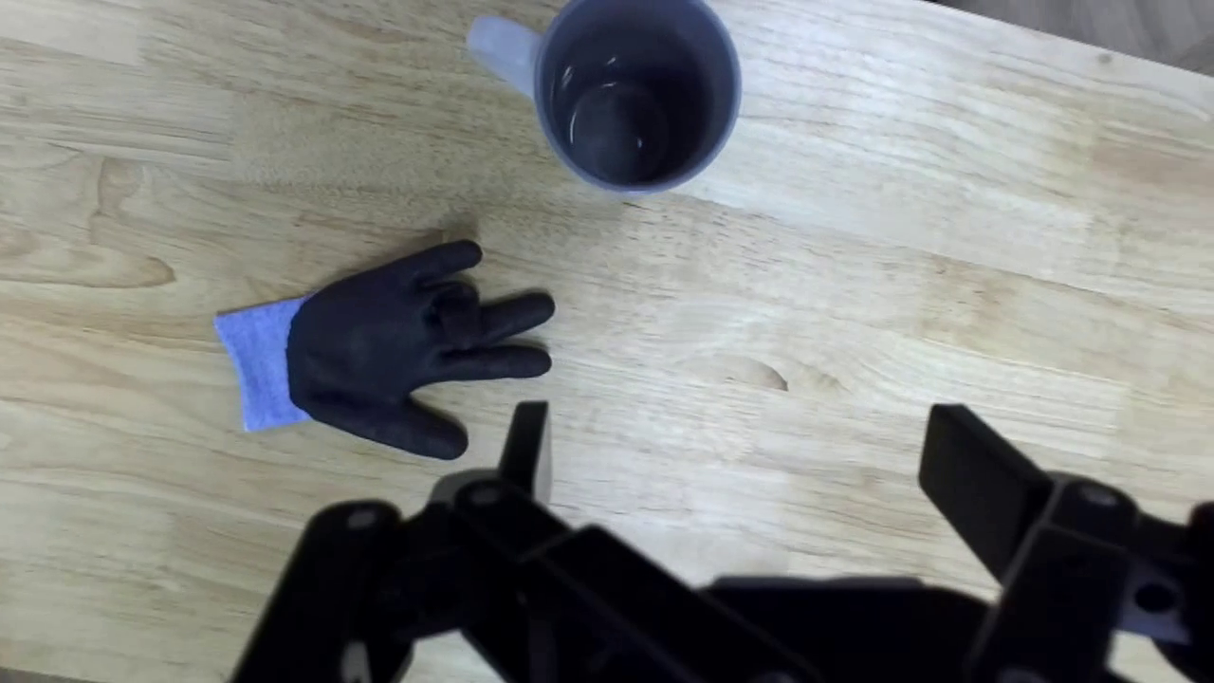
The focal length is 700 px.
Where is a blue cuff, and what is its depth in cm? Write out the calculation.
Location: (254, 328)
Opposite edges: (258, 306), (284, 424)
Apparent span = √((284 − 258)² + (424 − 306)²) = 121 px
Physical span ≈ 7.2 cm
Distance = focal length × physical span ÷ apparent span = 700 × 7.2 ÷ 121 = 41.7 cm
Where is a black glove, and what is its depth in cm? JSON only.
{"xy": [394, 330], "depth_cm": 39.9}
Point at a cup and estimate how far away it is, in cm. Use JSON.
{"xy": [626, 74], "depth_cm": 37.7}
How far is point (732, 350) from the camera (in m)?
0.430
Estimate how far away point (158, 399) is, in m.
0.417
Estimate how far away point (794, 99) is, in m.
0.409
